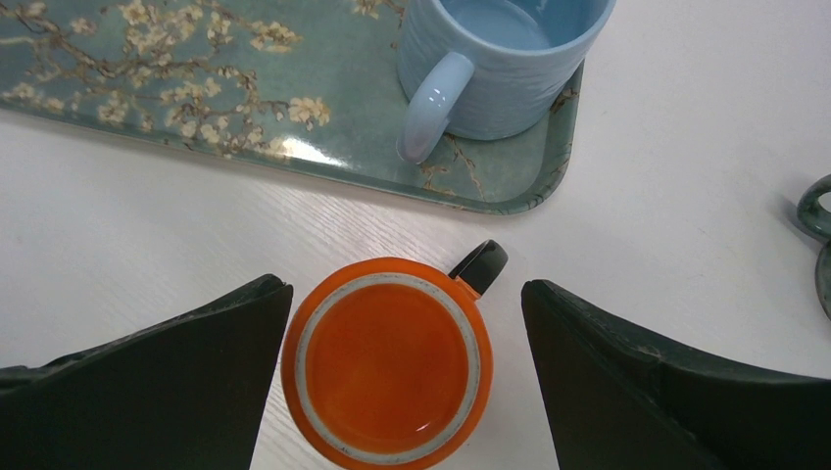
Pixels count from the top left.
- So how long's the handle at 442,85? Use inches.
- about 2.2 inches
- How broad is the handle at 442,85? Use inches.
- about 0.7 inches
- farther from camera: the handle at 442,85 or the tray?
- the tray
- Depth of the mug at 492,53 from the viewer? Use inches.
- about 7.0 inches
